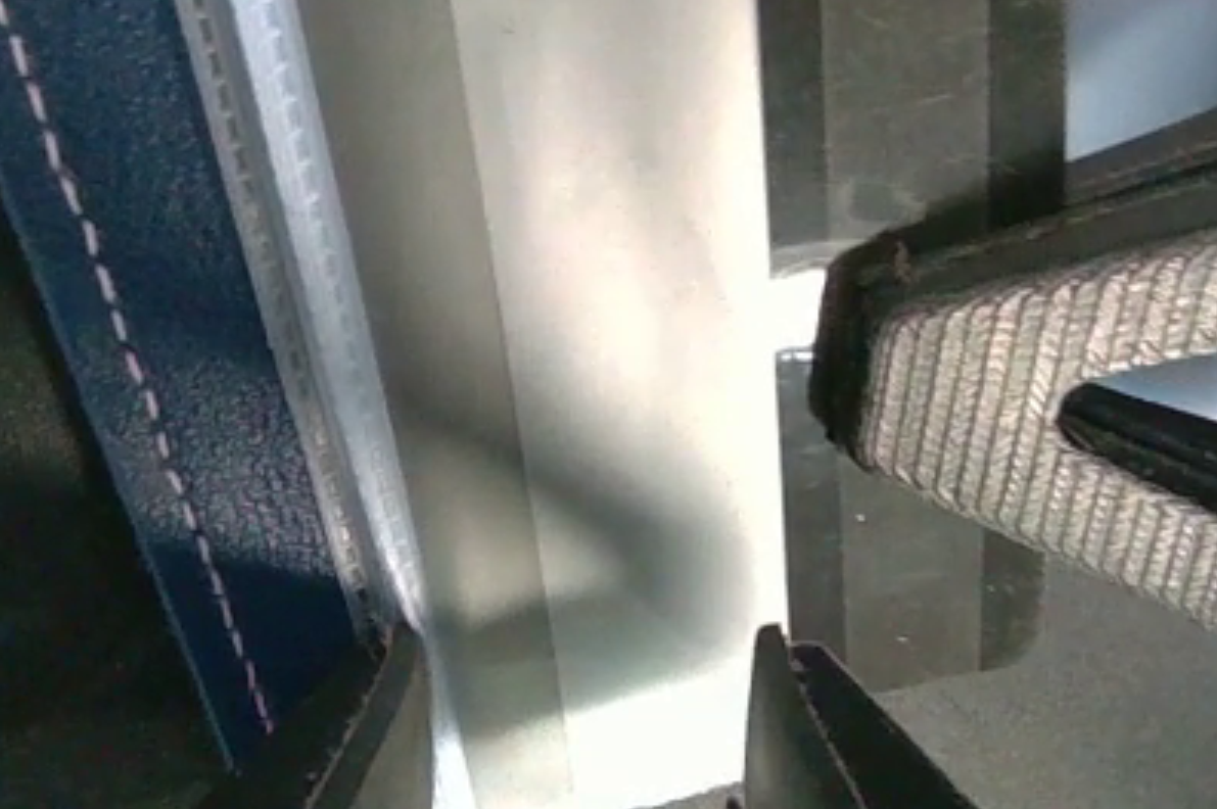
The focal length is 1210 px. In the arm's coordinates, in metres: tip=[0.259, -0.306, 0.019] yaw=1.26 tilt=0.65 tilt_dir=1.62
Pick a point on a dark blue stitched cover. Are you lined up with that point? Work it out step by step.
Dark blue stitched cover: at (59, 96)
Where the gripper would land if lowered vertically: (563, 682)
Error right in the image ~ -0.033 m
Error up in the image ~ 0.048 m
Image right, in the arm's axes = (cos(yaw), sin(yaw)) = (cos(1.26), sin(1.26)) = (0.306, 0.952)
Image up, in the arm's axes = (-sin(yaw), cos(yaw)) = (-0.952, 0.306)
Move = error right * image right + error up * image up = -0.033 * (0.306, 0.952) + 0.048 * (-0.952, 0.306) = (-0.056, -0.017) m
Goal = tip + move = (0.259, -0.306) + (-0.056, -0.017) = (0.203, -0.323) m
Distance to move = sqrt((-0.056)**2 + (-0.017)**2) = 0.059 m
Lined up (within 0.02 m)? 0.059 >= 0.02, so no
